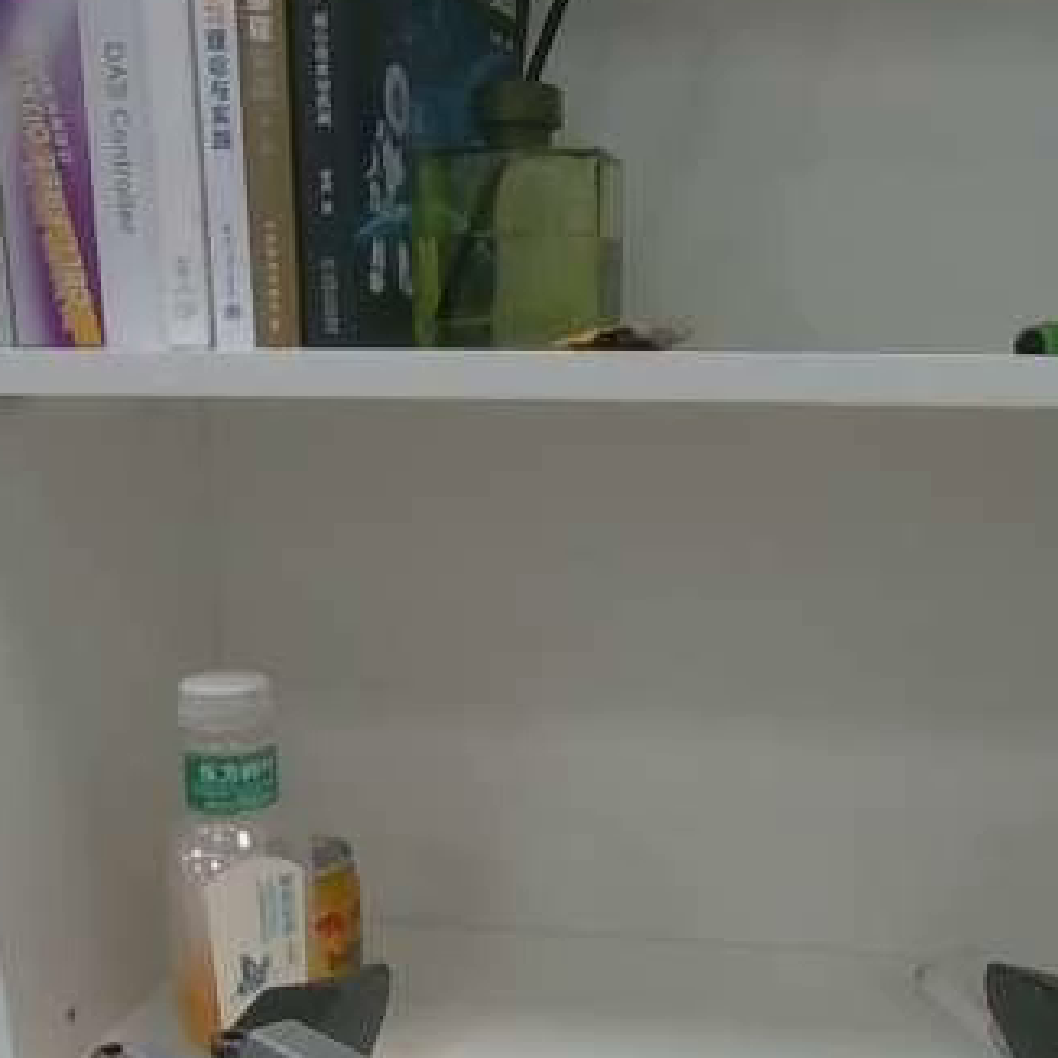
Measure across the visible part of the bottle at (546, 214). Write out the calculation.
True span ≈ 9.2 cm
Opposite edges: (417, 214), (618, 214)
Span in the image = 618 - 417 = 201 px
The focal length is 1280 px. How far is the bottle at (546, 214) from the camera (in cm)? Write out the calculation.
Distance = focal length × true span / span in the image = 1280 × 9.2 / 201 = 58.6 cm
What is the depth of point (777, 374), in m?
0.460
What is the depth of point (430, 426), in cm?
72.5
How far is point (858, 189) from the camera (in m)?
0.664
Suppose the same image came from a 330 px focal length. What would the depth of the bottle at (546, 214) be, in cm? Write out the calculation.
Distance = focal length × true span / span in the image = 330 × 9.2 / 201 = 15.1 cm
